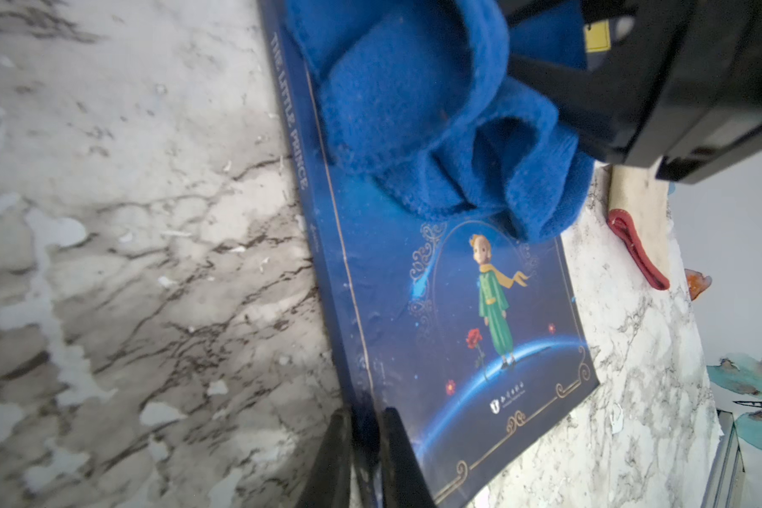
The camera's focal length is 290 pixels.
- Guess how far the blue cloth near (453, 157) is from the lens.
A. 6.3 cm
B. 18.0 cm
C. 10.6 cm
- C.
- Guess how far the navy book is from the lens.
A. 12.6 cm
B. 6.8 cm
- A.
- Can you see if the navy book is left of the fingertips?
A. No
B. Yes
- A.
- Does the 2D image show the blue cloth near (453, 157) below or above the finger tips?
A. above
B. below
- A.
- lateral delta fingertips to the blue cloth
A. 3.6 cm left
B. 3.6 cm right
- B.
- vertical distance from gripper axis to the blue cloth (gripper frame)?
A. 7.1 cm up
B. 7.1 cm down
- A.
